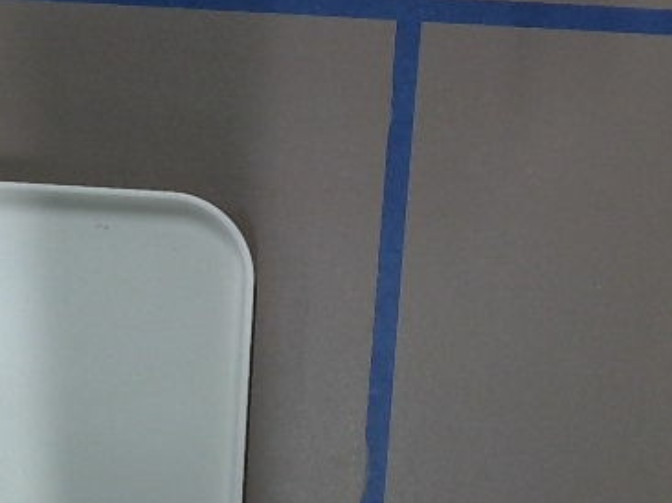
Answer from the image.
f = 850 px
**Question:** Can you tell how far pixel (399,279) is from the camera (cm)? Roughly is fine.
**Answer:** Around 36 cm

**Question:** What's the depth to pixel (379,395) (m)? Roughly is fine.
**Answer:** Around 0.36 m

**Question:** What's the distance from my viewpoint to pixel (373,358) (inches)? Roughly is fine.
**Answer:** Around 14 in

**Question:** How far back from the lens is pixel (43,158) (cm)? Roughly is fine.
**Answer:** Around 35 cm

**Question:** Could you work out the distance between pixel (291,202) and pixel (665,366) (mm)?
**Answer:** Around 169 mm

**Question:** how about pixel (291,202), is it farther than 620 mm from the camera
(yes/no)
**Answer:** No

